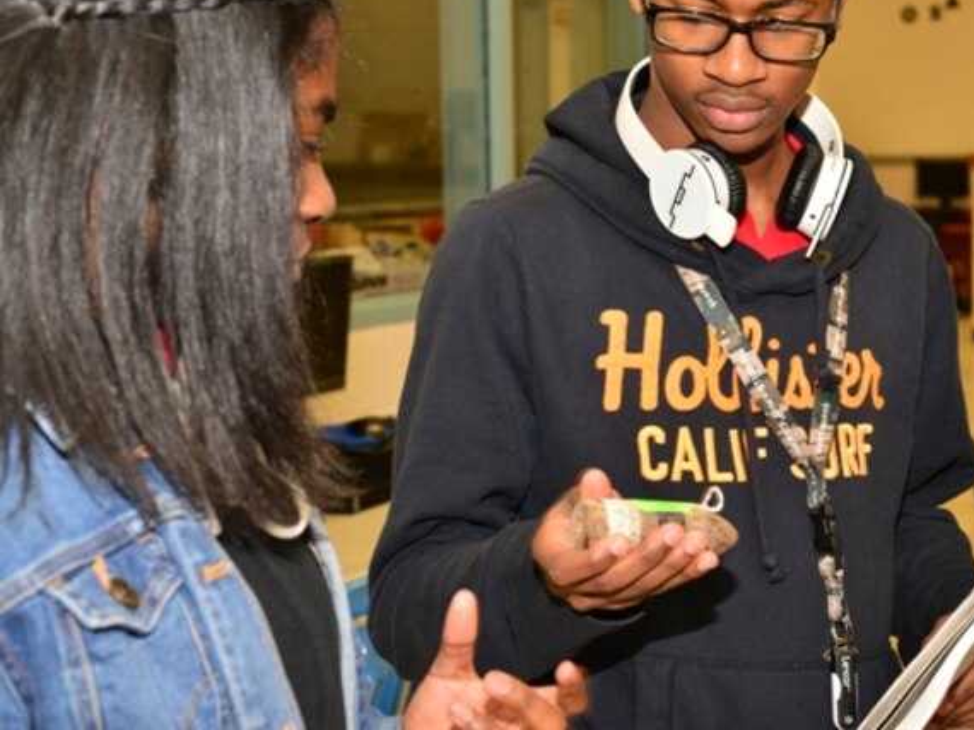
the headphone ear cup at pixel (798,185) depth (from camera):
171.6 centimetres
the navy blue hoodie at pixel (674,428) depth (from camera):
164.6 centimetres
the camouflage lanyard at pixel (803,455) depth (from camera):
164.3 centimetres
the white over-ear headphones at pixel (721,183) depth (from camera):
165.0 centimetres
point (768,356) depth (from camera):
167.6 centimetres
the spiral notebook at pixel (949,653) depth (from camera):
151.0 centimetres
